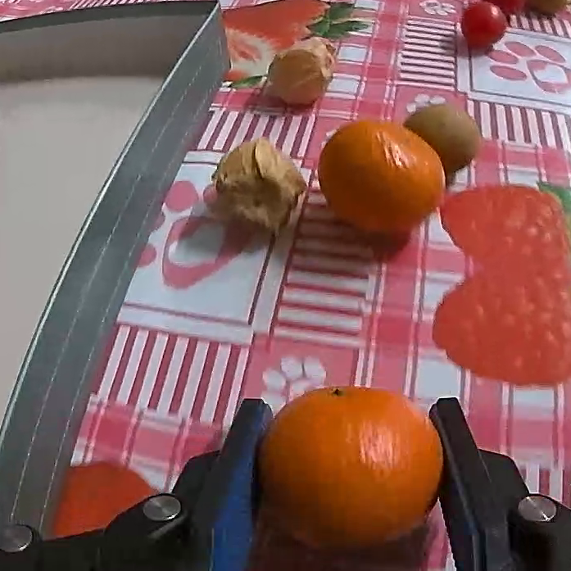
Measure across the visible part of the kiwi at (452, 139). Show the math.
Real size ≈ 2.4 cm
Edge pixels: (425, 105), (471, 162)
Apparent size = √((471 - 425)² + (162 - 105)²) = 73 px
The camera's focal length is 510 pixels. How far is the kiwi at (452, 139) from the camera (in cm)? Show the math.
Distance from the camera = focal length × real size / apparent size = 510 × 2.4 / 73 = 16.8 cm
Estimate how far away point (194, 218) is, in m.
0.164
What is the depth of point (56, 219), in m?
0.161
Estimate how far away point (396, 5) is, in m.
0.243
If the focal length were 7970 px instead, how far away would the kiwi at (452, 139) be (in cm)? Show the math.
Distance from the camera = focal length × real size / apparent size = 7970 × 2.4 / 73 = 262.0 cm
